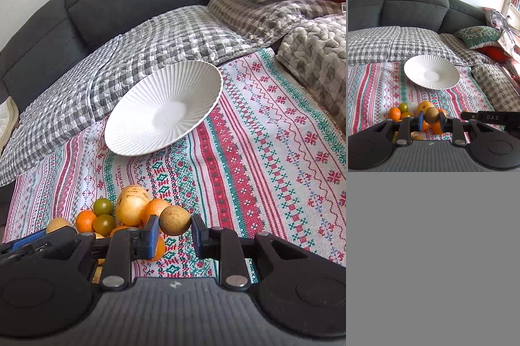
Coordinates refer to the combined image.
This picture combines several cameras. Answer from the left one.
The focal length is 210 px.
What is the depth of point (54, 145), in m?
0.48
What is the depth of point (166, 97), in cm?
36.0
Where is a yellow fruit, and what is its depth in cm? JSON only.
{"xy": [133, 208], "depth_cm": 23.3}
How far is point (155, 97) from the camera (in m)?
0.37
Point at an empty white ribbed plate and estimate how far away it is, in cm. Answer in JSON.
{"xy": [134, 138], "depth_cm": 32.1}
